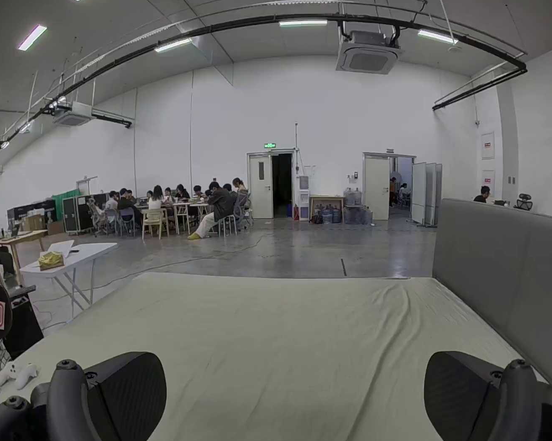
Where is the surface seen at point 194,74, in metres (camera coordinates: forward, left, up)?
(7.307, 2.949, 5.235)

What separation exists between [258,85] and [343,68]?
13.346 ft

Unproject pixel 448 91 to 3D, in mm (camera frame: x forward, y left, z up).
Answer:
(6145, -5828, 4743)

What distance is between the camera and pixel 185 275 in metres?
1.495

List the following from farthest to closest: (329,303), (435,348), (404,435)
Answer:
1. (329,303)
2. (435,348)
3. (404,435)

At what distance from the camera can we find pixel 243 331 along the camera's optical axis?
861 millimetres

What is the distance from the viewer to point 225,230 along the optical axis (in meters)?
5.606

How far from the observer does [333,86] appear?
6.820m

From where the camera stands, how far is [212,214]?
5069 millimetres

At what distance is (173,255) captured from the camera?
3.859 meters

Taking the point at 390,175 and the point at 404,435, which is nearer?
the point at 404,435

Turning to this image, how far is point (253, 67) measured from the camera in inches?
276.68

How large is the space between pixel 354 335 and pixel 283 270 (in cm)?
229.0

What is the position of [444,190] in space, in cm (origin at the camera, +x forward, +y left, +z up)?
(673.6, -565.9, 117.2)

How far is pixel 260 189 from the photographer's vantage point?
25.265 feet

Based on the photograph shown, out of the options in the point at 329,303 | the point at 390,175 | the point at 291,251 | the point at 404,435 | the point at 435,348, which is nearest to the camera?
the point at 404,435

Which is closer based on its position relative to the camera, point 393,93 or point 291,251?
point 291,251

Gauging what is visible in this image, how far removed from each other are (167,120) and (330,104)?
5657 mm

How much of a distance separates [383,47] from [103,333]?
4.628 meters

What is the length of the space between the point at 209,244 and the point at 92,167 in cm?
826.9

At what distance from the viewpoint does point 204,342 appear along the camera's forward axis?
79.2cm

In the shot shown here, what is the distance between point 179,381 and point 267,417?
29.8cm

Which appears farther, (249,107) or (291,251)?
(249,107)
